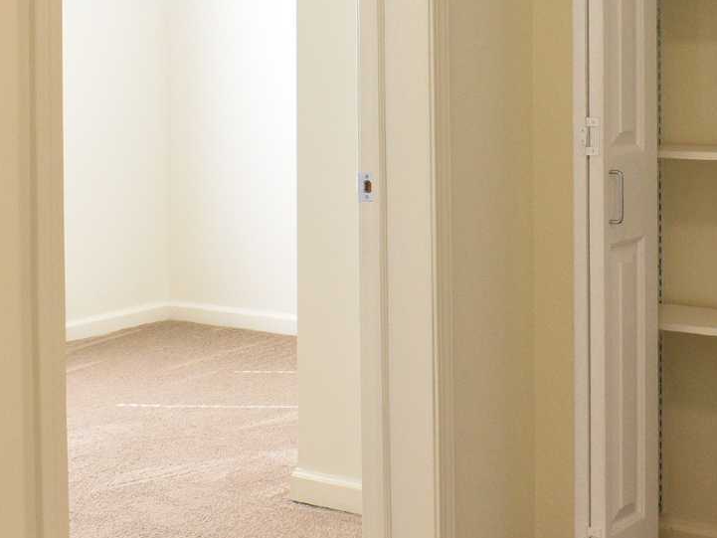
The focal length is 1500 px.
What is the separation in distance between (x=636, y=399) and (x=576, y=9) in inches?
33.3

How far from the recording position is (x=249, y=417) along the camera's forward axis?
5299 mm

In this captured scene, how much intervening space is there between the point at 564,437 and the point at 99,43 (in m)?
4.10

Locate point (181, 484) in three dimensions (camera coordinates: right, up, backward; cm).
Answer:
(-50, -63, -449)

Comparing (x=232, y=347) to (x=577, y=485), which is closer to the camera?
(x=577, y=485)

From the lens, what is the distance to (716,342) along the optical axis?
138 inches

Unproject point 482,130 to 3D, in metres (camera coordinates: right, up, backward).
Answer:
(0.26, 0.30, -3.20)

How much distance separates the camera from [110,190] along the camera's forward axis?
6993 millimetres

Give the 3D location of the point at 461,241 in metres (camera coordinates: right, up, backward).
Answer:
(0.22, 0.06, -3.15)

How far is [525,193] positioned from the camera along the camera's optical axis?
3.36 m

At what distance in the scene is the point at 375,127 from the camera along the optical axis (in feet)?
10.2

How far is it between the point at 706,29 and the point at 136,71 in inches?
159

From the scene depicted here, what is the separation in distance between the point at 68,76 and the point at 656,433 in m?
3.96

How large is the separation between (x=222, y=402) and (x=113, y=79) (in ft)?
6.67

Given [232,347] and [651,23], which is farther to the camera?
[232,347]

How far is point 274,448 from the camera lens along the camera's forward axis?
16.0 feet

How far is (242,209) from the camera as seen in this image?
22.8ft

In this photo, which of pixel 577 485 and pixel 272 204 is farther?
pixel 272 204

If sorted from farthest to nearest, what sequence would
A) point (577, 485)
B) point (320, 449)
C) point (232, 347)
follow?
point (232, 347) → point (320, 449) → point (577, 485)

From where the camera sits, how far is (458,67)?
3109mm

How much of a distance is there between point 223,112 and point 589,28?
4.16m

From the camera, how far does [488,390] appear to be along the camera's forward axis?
3257 mm

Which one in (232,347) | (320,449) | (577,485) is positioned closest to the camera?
(577,485)
